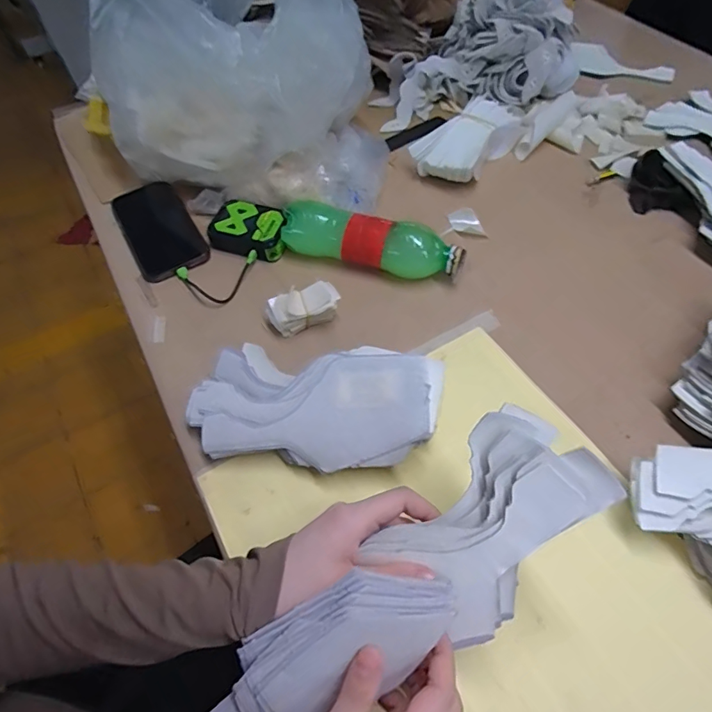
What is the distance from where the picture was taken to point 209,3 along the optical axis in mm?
661

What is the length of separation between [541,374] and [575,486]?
0.219 meters

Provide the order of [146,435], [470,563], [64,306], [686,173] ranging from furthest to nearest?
[64,306] > [146,435] > [686,173] > [470,563]

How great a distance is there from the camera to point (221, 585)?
0.927 ft

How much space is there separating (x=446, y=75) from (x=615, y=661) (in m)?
0.709

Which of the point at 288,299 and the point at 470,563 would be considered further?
the point at 288,299

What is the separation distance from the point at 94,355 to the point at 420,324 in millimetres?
1126

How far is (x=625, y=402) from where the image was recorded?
43.9cm

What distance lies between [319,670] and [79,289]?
4.834ft

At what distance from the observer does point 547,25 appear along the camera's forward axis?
636 mm

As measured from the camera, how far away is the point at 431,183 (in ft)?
2.012

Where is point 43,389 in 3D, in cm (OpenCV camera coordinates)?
(-86.7, 9.3, 129.1)

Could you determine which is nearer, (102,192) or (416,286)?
(416,286)

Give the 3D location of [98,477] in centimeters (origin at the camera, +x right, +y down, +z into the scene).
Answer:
(-64.6, 30.6, 116.5)

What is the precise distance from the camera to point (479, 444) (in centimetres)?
28.3

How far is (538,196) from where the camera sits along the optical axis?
59.2cm

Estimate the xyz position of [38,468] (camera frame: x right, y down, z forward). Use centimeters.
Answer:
(-82.4, 29.2, 120.7)

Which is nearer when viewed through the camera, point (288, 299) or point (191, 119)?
point (288, 299)

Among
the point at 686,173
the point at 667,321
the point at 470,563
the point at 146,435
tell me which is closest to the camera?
the point at 470,563

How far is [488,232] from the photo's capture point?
1.834ft

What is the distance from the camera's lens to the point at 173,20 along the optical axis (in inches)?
19.45

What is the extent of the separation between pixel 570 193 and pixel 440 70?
0.262m

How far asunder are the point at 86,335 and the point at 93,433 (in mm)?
331
